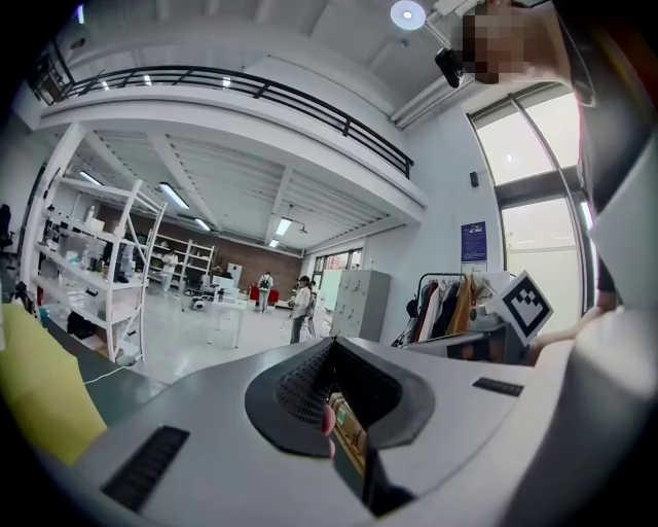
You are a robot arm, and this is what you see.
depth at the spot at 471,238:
141.6 cm
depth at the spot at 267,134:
120.2 cm
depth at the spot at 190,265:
469.3 cm
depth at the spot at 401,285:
221.0 cm
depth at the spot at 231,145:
122.0 cm
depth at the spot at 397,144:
252.3 cm
